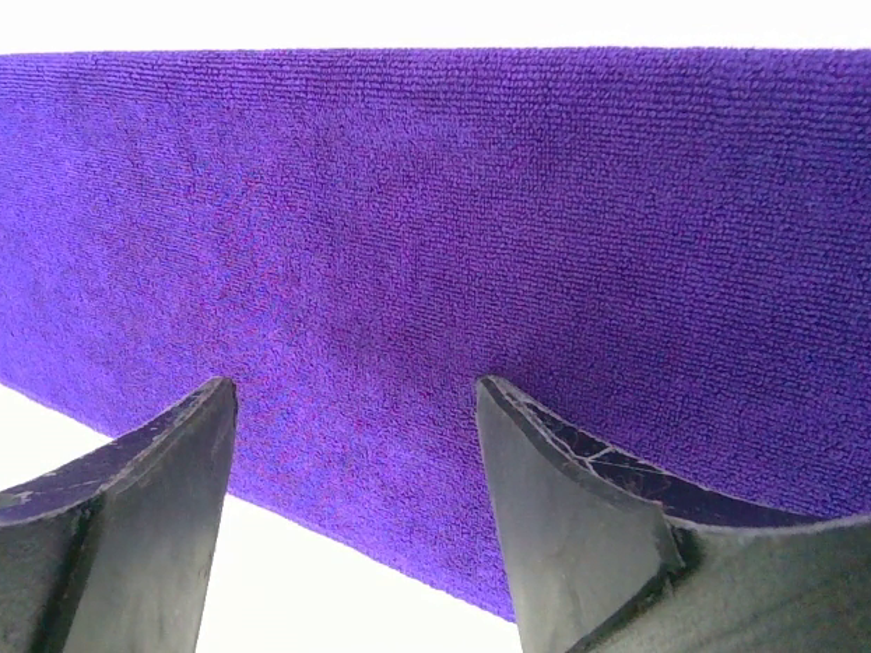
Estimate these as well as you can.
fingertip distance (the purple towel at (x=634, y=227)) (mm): 73
